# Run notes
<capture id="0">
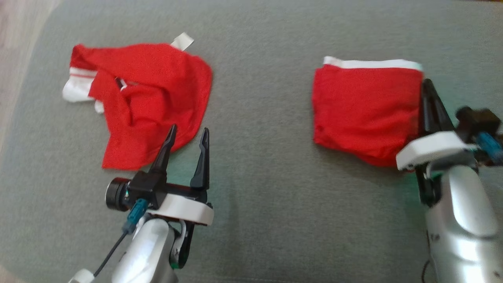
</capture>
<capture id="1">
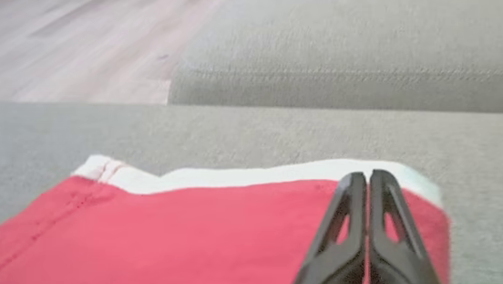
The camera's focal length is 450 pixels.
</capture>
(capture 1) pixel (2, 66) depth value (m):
1.55
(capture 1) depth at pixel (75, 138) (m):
0.33
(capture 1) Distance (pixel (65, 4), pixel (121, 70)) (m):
0.82
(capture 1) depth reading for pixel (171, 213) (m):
0.16
